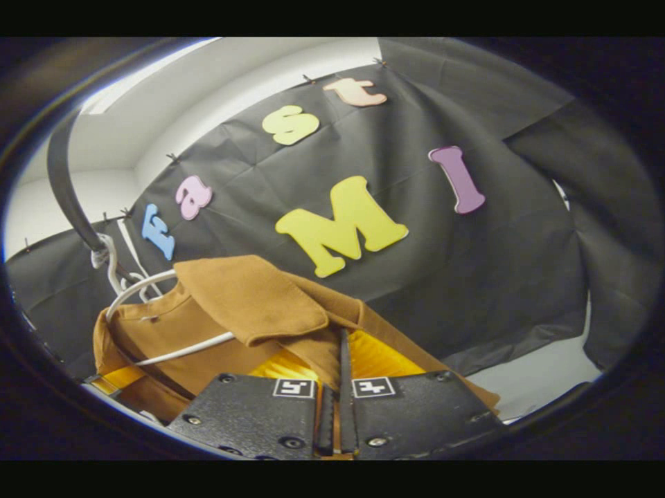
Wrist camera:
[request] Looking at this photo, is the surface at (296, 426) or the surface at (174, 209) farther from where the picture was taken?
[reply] Probably the surface at (174, 209).
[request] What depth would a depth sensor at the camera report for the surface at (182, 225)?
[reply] About 1.085m from the camera.
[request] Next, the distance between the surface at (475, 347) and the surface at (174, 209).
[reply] About 1.744m.
